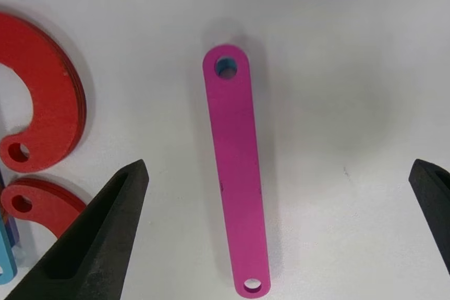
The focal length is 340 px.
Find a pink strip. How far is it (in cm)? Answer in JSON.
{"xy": [236, 172], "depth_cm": 16.0}
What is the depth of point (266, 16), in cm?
14.4
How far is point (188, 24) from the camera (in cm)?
14.5
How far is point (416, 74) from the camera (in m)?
0.153
